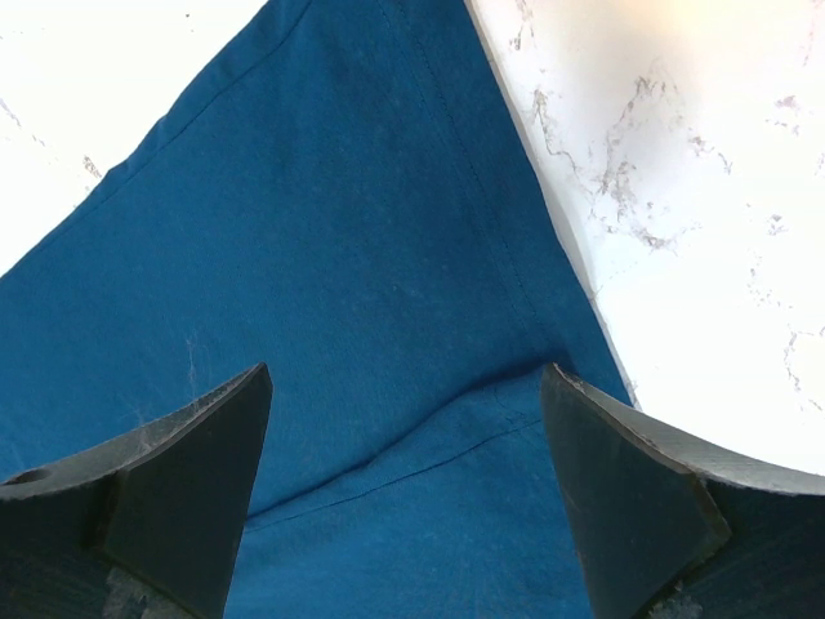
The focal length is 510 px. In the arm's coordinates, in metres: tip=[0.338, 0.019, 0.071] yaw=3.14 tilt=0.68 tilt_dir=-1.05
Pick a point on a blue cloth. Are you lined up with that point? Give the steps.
Blue cloth: pixel (328, 218)
Where the gripper would land, going straight down: (458, 324)
Error right in the picture ≈ -0.056 m
Error up in the picture ≈ 0.040 m
Picture right, in the arm's axes = (cos(yaw), sin(yaw)) = (cos(3.14), sin(3.14)) = (-1.000, 0.002)
Picture up, in the arm's axes = (-sin(yaw), cos(yaw)) = (-0.002, -1.000)
Move = error right × picture right + error up × picture up = -0.056 × (-1.000, 0.002) + 0.040 × (-0.002, -1.000) = (0.056, -0.040) m
Target = tip + move = (0.338, 0.019) + (0.056, -0.040) = (0.394, -0.021) m
Distance to move = √(0.056² + (-0.040)²) = 0.069 m
Lined up (within 0.02 m)? 0.069 ≥ 0.02, so no
